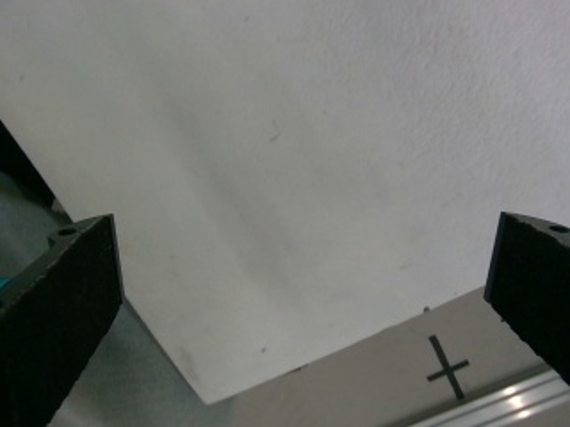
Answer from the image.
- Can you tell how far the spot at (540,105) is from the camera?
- 15.8 centimetres
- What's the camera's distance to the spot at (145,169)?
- 15.9 centimetres
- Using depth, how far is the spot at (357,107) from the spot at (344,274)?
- 7.1 centimetres
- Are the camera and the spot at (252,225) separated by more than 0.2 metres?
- no
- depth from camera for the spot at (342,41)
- 15.0 centimetres
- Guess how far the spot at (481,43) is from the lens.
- 15.2 centimetres
